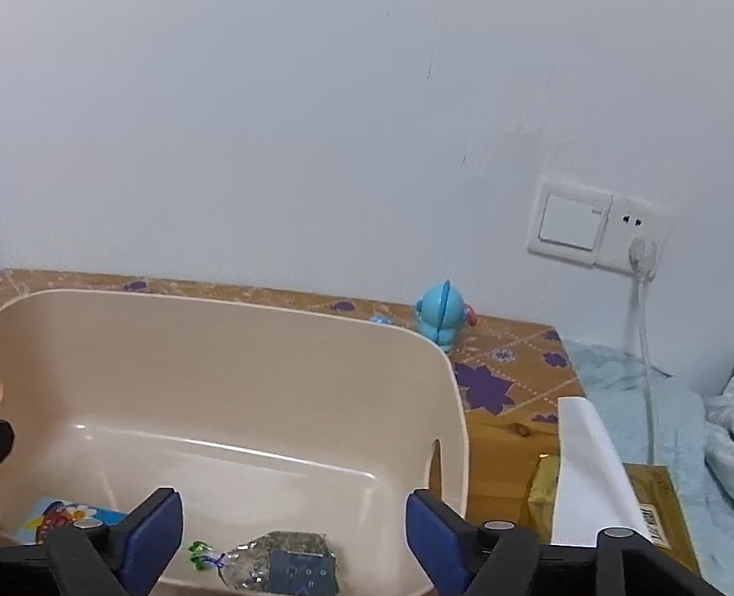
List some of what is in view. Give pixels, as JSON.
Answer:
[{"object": "green-flake bag", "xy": [278, 562]}, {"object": "cartoon packet", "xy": [67, 514]}]

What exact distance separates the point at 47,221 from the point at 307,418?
1.582 ft

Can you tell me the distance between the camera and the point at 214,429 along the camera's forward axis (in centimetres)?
37.7

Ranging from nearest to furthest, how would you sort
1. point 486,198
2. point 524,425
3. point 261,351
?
1. point 261,351
2. point 524,425
3. point 486,198

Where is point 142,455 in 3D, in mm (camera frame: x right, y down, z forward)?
(-164, 113, 362)

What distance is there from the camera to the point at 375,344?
1.119ft

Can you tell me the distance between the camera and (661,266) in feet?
1.983

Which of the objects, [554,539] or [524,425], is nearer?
[554,539]

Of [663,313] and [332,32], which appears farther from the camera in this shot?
[663,313]

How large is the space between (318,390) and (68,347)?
0.187 m

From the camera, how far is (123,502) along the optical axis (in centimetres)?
32.2

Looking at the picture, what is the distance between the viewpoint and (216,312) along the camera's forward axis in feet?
1.124

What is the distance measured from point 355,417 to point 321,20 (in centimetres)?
40.2

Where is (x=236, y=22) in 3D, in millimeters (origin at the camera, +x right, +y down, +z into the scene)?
(-128, -297, 514)

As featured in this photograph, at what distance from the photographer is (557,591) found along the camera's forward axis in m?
0.082

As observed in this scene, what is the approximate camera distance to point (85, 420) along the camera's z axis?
1.235 feet

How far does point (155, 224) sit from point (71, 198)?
0.398ft

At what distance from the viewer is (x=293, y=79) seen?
1.776 feet
